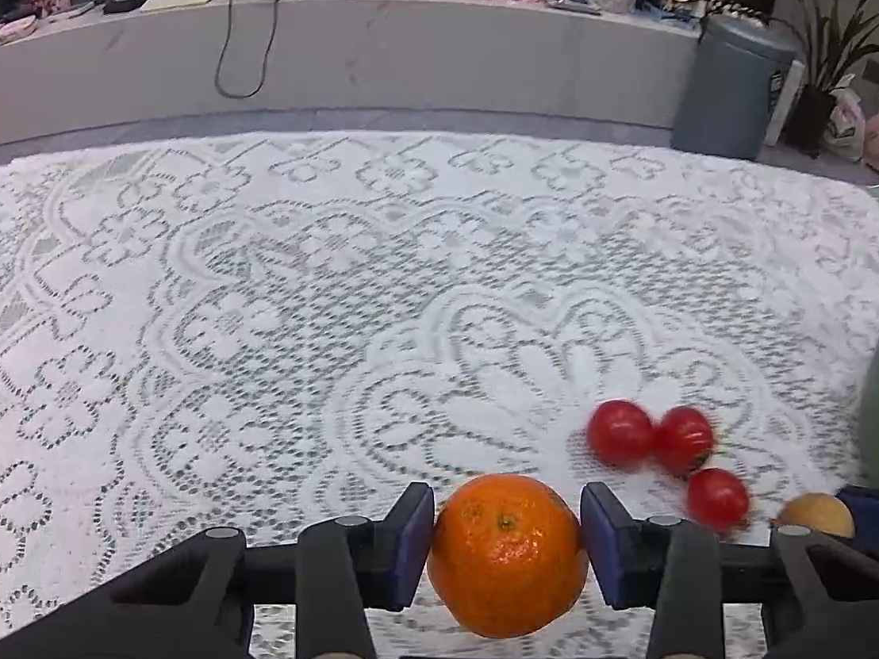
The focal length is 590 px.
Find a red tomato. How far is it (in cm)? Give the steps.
Location: (622, 433)
Edges: (589, 423), (652, 444)
Size in the image = √((652 - 589)² + (444 - 423)²) = 66 px
Real size ≈ 3.1 cm
Distance = focal length × real size / size in the image = 590 × 3.1 / 66 = 27.7 cm
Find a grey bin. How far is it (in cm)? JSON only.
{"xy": [741, 60], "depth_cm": 126.7}
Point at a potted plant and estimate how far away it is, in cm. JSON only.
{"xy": [834, 46], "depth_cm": 153.4}
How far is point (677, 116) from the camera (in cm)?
155.9
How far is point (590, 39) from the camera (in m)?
1.393
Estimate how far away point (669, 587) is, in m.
0.081
